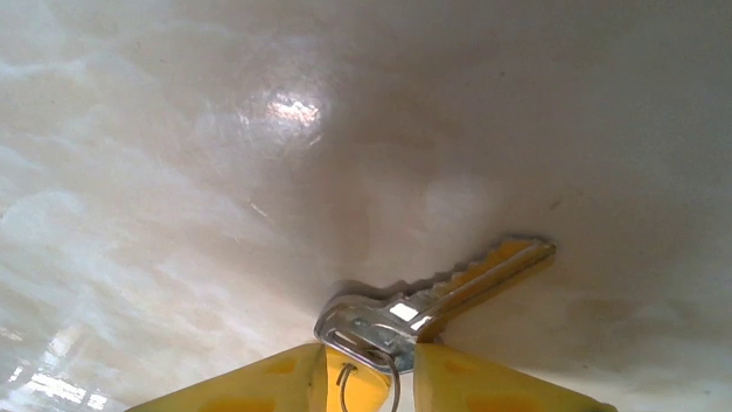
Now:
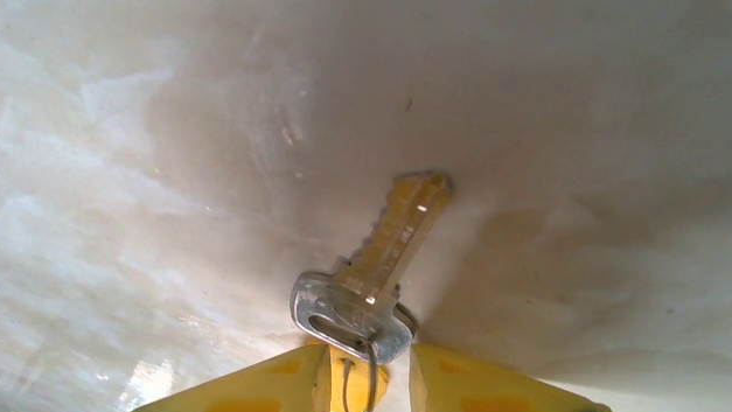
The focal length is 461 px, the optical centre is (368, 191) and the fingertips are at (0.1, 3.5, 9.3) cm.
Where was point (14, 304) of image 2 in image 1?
[6, 289]
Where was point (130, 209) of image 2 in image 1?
[196, 228]
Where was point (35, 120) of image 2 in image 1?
[122, 131]
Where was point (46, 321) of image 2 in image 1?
[39, 309]
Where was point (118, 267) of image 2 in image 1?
[153, 273]
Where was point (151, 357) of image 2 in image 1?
[151, 356]
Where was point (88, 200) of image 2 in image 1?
[148, 210]
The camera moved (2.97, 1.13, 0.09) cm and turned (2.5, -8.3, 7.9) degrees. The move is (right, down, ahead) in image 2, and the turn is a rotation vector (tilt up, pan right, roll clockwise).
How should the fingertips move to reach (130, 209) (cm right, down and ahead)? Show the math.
Match in image 1: (196, 228)
Lens distortion: small
Without the rotation = (196, 228) rotated by (-2.5, 8.3, -7.9) degrees = (275, 264)
Disparity in x = 275 - 130 = 145 px
Pixels from centre = 275 - 368 = -93 px
Depth = (focal length · move right - pixels from centre · move ahead) / disparity = (461 · 2.97 - (-93) · 0.09) / 145 = (1369.17 - (-8.37)) / 145 = 1377.54 / 145 = 9.5 cm
Right of the camera = (x - centre x) · depth / focal length = (130 - 368) · 9.5 / 461 = -4.9 cm
Down from the camera = (y - centre y) · depth / focal length = (209 - 191) · 9.5 / 461 = 0.4 cm
From the fingertips = (right, down, depth) - fingertips = (-4.9, 0.4, 9.5) - (0.1, 3.5, 9.3) = (-5.0, -3.1, 0.2) cm
Between the fingers? no
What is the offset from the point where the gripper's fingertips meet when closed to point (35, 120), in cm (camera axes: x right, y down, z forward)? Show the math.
Match in image 1: (122, 131)
Lens distortion: small
Without the rotation = (122, 131) rotated by (-2.5, 8.3, -7.9) degrees = (199, 182)
Disparity in x = 199 - 35 = 164 px
Pixels from centre = 199 - 368 = -169 px
Depth = (focal length · move right - pixels from centre · move ahead) / disparity = (461 · 2.97 - (-169) · 0.09) / 164 = (1369.17 - (-15.21)) / 164 = 1384.38 / 164 = 8.4 cm
Right of the camera = (x - centre x) · depth / focal length = (35 - 368) · 8.4 / 461 = -6.1 cm
Down from the camera = (y - centre y) · depth / focal length = (120 - 191) · 8.4 / 461 = -1.3 cm
From the fingertips = (right, down, depth) - fingertips = (-6.1, -1.3, 8.4) - (0.1, 3.5, 9.3) = (-6.2, -4.8, -0.9) cm
Between the fingers? no
